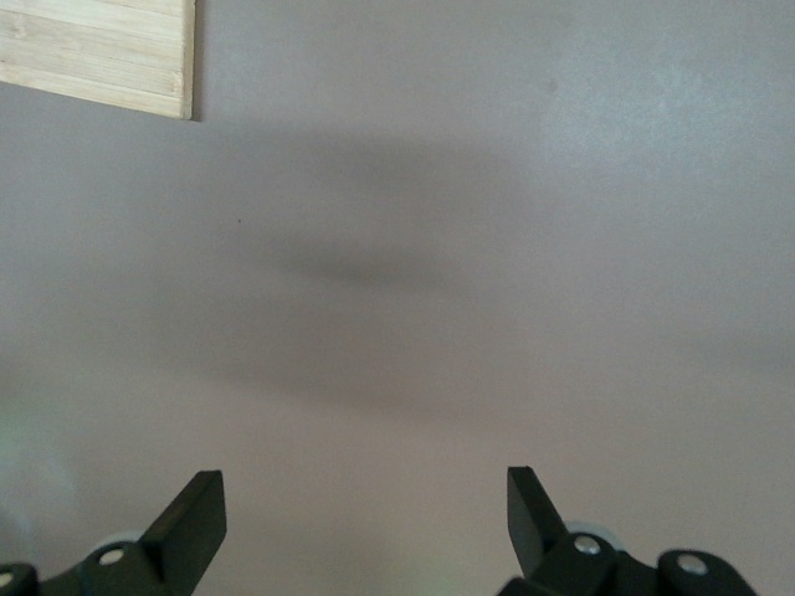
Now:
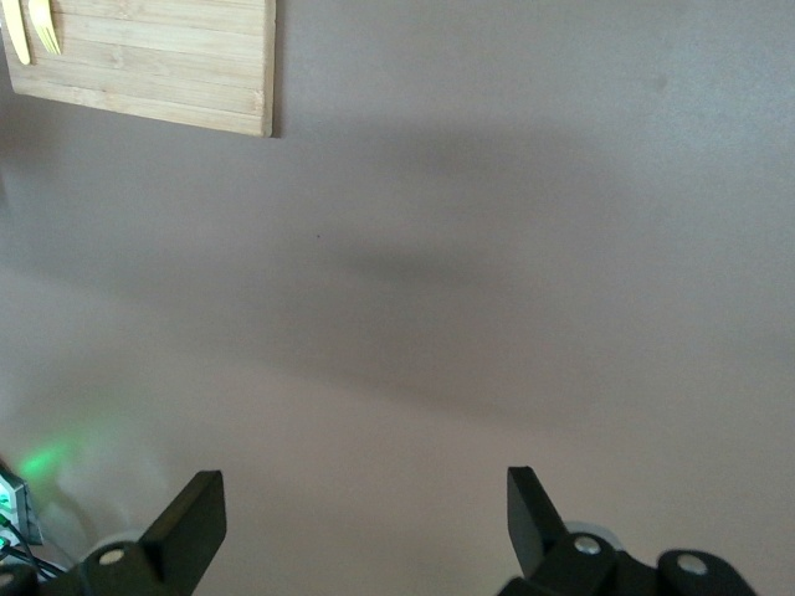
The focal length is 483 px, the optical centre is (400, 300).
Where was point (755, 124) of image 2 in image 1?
[629, 126]
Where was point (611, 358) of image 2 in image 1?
[515, 335]
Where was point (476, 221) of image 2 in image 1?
[392, 207]
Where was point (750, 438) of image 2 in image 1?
[631, 403]
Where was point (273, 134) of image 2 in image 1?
[193, 117]
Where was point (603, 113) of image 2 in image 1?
[504, 110]
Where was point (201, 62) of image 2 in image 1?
[116, 39]
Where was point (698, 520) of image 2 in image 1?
[591, 480]
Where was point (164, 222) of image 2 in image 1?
[74, 205]
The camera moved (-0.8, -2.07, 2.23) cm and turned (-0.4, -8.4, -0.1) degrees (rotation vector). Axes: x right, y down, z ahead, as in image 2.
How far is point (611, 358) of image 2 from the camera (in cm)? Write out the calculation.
In image 1: (515, 335)
Lens distortion: small
Without the rotation = (515, 335) rotated by (0.4, 8.4, 0.1) degrees = (593, 333)
Parallax in y = 333 − 358 = -25 px
Pixels from centre = 333 − 300 = 33 px
Depth = (focal length × move down − pixels from centre × move ahead) ÷ parallax = (483 × (-2.07) − 33 × 2.23) ÷ (-25) = (-999.81 − 73.59) ÷ (-25) = -1073.4 ÷ (-25) = 42.9 cm
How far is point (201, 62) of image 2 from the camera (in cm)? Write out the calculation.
In image 1: (116, 39)
Lens distortion: small
Without the rotation = (116, 39) rotated by (0.4, 8.4, 0.1) degrees = (204, 53)
Parallax in y = 53 − 62 = -9 px, too small to triangulate
Estimated depth ≈ 44.8 cm
